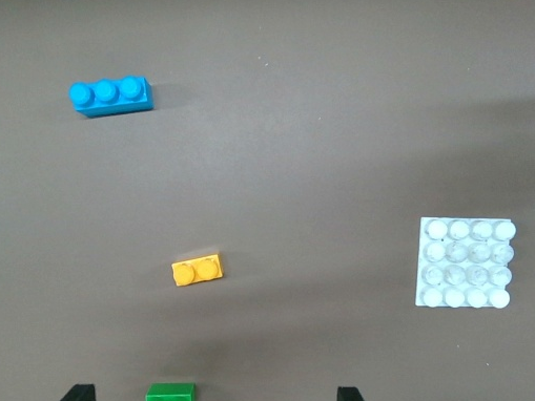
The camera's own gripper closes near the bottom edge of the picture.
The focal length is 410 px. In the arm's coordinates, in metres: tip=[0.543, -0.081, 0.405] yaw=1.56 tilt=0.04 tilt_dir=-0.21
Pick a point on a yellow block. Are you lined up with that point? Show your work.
Yellow block: at (190, 271)
Going straight down, the gripper lands at: (239, 248)
Offset right in the picture ≈ -0.063 m
Offset up in the picture ≈ -0.022 m
Picture right, in the arm's axes = (cos(yaw), sin(yaw)) = (cos(1.56), sin(1.56)) = (0.011, 1.000)
Picture up, in the arm's axes = (-sin(yaw), cos(yaw)) = (-1.000, 0.011)
Move = offset right × picture right + offset up × picture up = -0.063 × (0.011, 1.000) + (-0.022) × (-1.000, 0.011) = (0.021, -0.063) m
Goal = tip + move = (0.543, -0.081) + (0.021, -0.063) = (0.564, -0.144) m
Length of the move = √(0.021² + (-0.063)²) = 0.066 m
Lined up (within 0.02 m)? 0.066 ≥ 0.02, so no
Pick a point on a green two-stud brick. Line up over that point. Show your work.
Green two-stud brick: at (169, 399)
Going straight down, the gripper lands at: (239, 248)
Offset right in the picture ≈ -0.100 m
Offset up in the picture ≈ -0.203 m
Picture right, in the arm's axes = (cos(yaw), sin(yaw)) = (cos(1.56), sin(1.56)) = (0.011, 1.000)
Picture up, in the arm's axes = (-sin(yaw), cos(yaw)) = (-1.000, 0.011)
Move = offset right × picture right + offset up × picture up = -0.100 × (0.011, 1.000) + (-0.203) × (-1.000, 0.011) = (0.202, -0.102) m
Goal = tip + move = (0.543, -0.081) + (0.202, -0.102) = (0.745, -0.183) m
Length of the move = √(0.202² + (-0.102)²) = 0.226 m
Lined up before moving (within 0.02 m)? 0.226 ≥ 0.02, so no
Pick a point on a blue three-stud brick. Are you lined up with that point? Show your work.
Blue three-stud brick: at (104, 98)
Going straight down, the gripper lands at: (239, 248)
Offset right in the picture ≈ -0.162 m
Offset up in the picture ≈ 0.200 m
Picture right, in the arm's axes = (cos(yaw), sin(yaw)) = (cos(1.56), sin(1.56)) = (0.011, 1.000)
Picture up, in the arm's axes = (-sin(yaw), cos(yaw)) = (-1.000, 0.011)
Move = offset right × picture right + offset up × picture up = -0.162 × (0.011, 1.000) + 0.200 × (-1.000, 0.011) = (-0.202, -0.160) m
Goal = tip + move = (0.543, -0.081) + (-0.202, -0.160) = (0.341, -0.241) m
Length of the move = √((-0.202)² + (-0.160)²) = 0.258 m
Lined up (within 0.02 m)? 0.258 ≥ 0.02, so no
